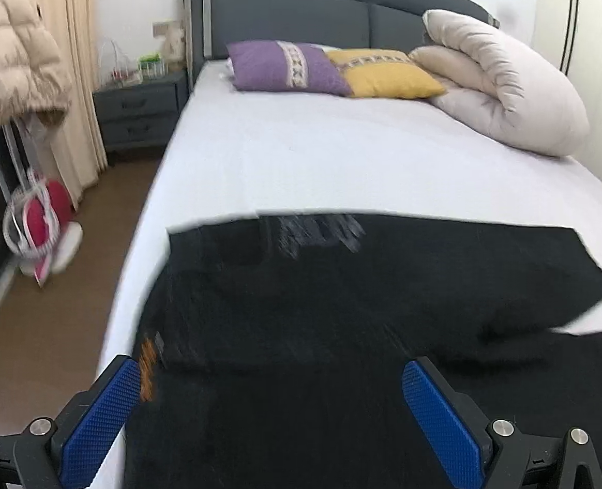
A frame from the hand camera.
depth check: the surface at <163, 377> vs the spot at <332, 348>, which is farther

spot at <332, 348>

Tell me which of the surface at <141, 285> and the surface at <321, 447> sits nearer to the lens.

surface at <321, 447>

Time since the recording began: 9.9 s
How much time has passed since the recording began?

9.9 seconds have passed since the recording began.

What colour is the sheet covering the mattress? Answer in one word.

White

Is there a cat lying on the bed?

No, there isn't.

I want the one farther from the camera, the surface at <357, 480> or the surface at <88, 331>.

surface at <88, 331>

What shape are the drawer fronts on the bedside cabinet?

Rectangular

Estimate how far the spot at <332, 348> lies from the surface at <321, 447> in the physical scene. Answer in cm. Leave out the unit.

11.5

